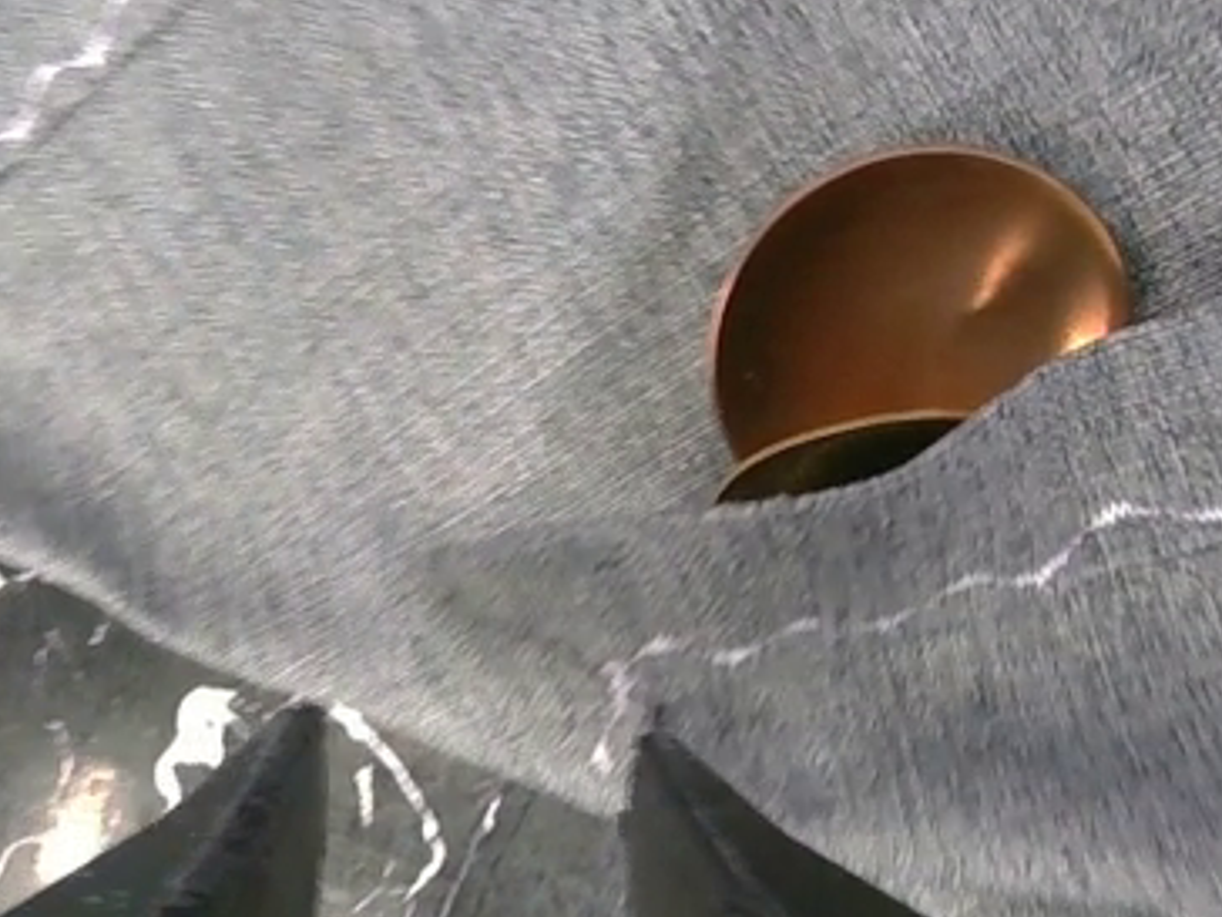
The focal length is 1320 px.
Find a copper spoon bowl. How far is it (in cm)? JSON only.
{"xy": [918, 303], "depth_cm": 16.0}
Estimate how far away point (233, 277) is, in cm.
22.1
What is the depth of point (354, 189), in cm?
20.7
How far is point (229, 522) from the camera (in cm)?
23.4
